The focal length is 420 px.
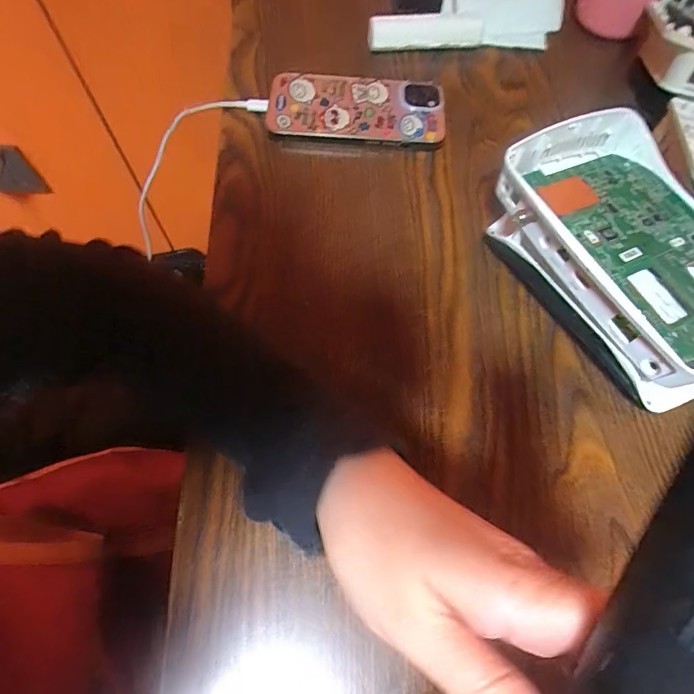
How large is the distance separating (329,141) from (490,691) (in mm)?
351

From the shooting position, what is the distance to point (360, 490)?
0.152 meters

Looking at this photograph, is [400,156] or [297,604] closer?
[297,604]

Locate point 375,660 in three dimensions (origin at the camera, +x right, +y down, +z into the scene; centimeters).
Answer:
(1.4, 15.5, 21.0)

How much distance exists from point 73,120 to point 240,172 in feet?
1.677

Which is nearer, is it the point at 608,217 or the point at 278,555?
the point at 278,555

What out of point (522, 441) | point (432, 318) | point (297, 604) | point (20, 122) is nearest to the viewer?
point (297, 604)

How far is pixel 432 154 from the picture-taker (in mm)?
341

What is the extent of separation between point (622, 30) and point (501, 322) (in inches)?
12.76

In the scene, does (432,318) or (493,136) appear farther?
(493,136)

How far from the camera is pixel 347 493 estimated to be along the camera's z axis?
15.3 cm

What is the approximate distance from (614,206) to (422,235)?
0.417ft

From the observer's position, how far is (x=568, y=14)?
1.303 ft

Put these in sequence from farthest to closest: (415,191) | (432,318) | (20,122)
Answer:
(20,122) → (415,191) → (432,318)

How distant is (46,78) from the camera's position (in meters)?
0.589

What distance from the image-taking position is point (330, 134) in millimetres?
342

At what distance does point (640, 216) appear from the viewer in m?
0.282

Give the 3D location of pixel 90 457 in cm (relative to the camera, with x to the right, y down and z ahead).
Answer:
(-24.9, 10.7, 41.3)

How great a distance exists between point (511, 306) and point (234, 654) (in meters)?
0.261

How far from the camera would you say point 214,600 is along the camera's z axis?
22.0cm

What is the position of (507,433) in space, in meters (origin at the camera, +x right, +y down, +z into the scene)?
(0.098, 0.053, 0.260)

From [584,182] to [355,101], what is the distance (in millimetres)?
188

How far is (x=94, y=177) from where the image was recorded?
2.455 ft
